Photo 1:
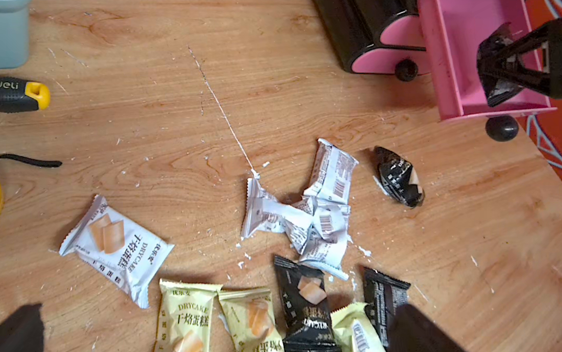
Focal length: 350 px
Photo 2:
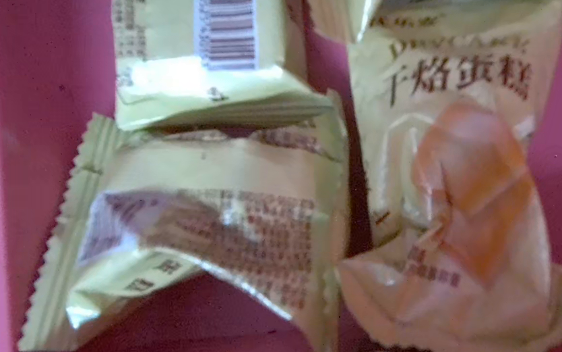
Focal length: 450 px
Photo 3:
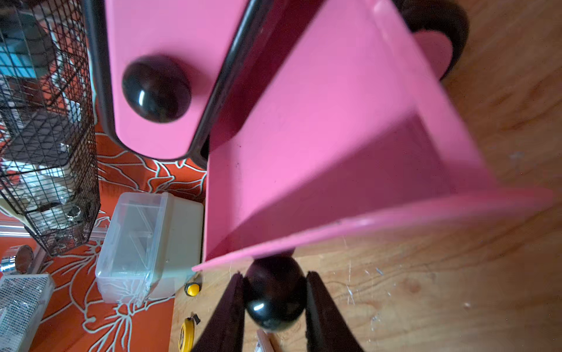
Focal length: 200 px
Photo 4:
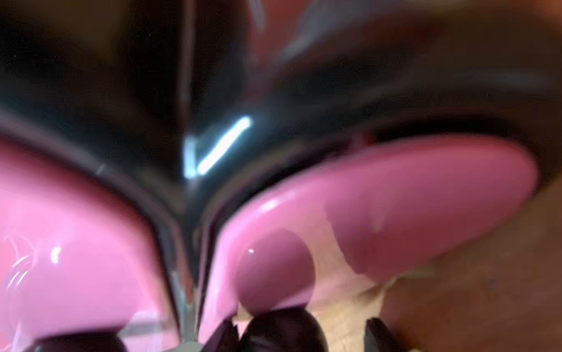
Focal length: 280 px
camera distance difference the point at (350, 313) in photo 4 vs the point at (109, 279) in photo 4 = 2.1 inches
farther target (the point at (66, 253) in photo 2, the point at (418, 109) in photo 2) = the point at (66, 253) in photo 2
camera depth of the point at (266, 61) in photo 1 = 18.5 inches
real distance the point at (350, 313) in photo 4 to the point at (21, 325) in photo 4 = 4.2 inches
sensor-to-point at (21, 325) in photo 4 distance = 3.1 inches
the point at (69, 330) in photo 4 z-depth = 3.2 inches
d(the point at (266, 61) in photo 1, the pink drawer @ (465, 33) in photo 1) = 9.5 inches
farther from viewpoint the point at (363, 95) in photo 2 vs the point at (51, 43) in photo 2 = the point at (51, 43) in photo 2
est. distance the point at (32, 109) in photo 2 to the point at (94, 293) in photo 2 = 1.9 inches
